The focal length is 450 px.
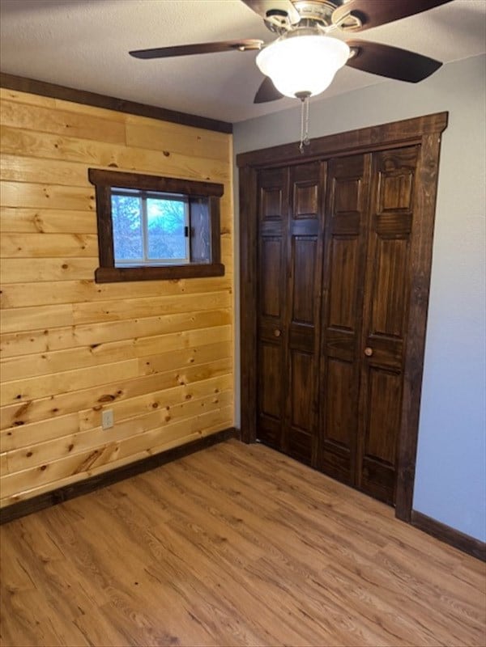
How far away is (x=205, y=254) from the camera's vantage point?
3.21 m

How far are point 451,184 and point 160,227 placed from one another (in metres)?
1.78

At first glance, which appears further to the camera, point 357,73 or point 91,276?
point 91,276

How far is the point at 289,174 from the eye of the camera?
2869mm

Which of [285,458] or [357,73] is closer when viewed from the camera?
[357,73]

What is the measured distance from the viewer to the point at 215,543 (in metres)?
2.30

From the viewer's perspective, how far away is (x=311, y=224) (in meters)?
2.78

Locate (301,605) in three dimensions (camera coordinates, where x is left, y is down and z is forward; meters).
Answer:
(-0.25, 1.21, 1.91)

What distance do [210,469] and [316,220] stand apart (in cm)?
179

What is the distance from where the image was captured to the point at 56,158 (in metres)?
2.40

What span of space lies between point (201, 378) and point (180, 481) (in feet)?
2.42

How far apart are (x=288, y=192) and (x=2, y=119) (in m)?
1.64

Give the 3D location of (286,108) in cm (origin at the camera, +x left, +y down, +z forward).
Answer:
(-27, -133, 276)

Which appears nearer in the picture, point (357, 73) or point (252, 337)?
point (357, 73)

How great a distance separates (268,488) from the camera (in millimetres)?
2811

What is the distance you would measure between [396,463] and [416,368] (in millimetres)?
602

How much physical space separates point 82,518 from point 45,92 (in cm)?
231

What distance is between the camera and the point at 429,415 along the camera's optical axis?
229 cm

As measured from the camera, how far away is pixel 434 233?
2.18 m

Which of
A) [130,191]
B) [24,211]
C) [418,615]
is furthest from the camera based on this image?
[130,191]

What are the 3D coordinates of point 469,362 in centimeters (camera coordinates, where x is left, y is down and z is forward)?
(-108, 19, 212)

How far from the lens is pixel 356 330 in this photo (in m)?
2.62

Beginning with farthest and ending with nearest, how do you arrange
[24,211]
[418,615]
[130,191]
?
[130,191], [24,211], [418,615]
